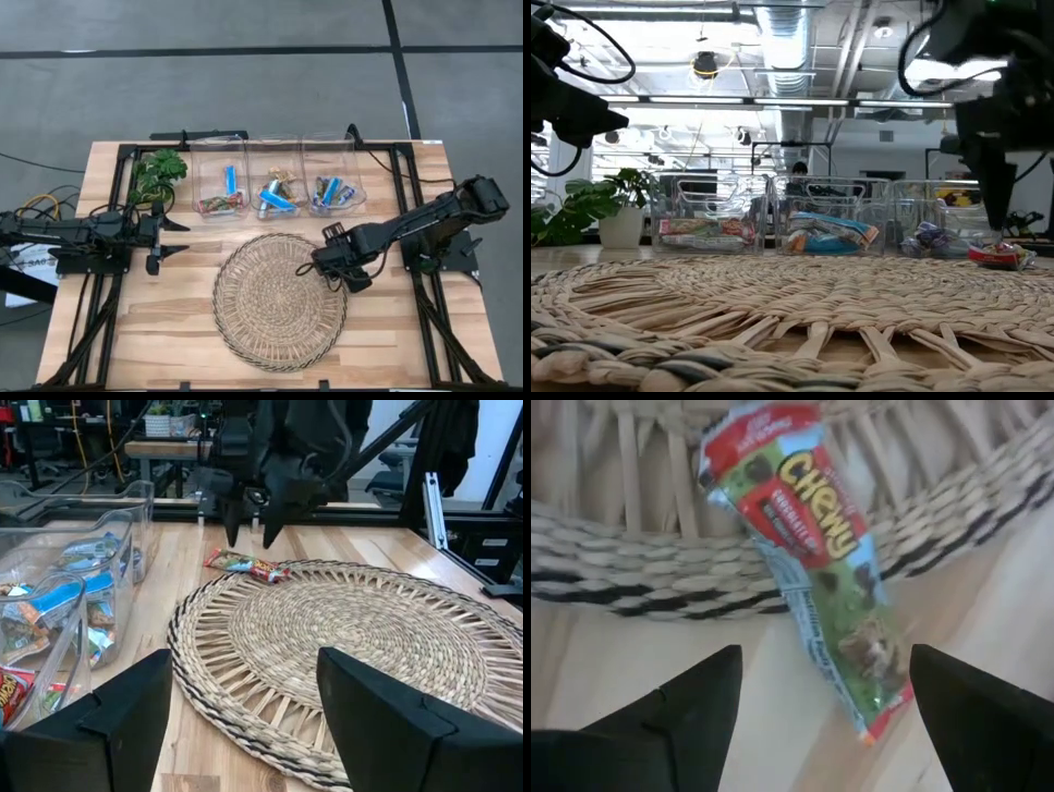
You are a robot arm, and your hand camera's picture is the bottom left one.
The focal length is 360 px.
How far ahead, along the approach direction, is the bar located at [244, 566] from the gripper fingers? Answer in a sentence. The bar located at [244, 566] lies ahead of the gripper tips, along the gripper axis, by 15.5in.
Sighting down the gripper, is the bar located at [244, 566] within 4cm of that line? no
